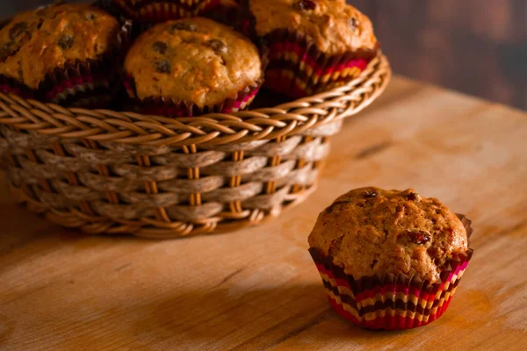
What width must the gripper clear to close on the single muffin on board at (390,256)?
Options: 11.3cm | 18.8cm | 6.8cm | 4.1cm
6.8cm

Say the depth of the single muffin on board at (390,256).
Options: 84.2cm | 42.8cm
42.8cm

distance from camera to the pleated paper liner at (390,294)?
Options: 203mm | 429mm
429mm

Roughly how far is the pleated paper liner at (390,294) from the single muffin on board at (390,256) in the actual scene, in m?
0.016m

